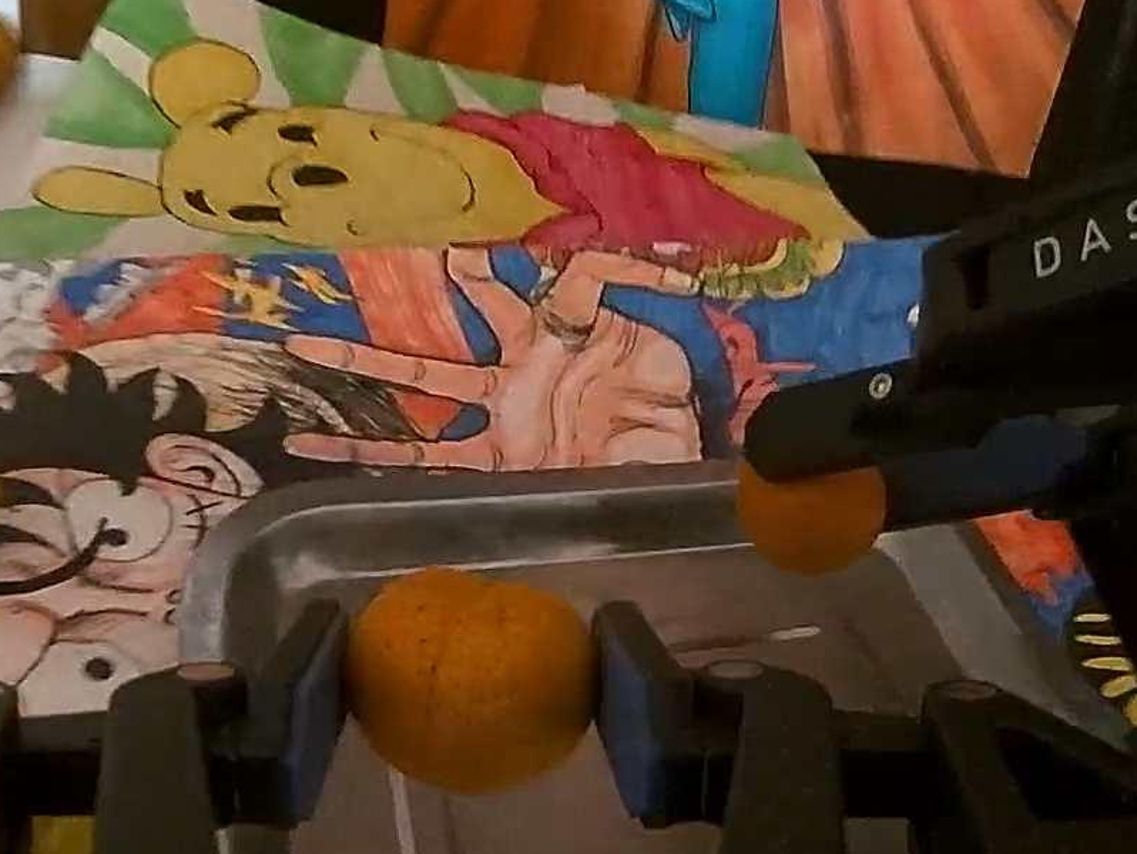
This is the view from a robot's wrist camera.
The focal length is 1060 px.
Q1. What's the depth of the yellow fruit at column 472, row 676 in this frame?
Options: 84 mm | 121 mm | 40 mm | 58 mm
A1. 121 mm

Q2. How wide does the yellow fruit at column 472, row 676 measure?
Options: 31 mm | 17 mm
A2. 31 mm

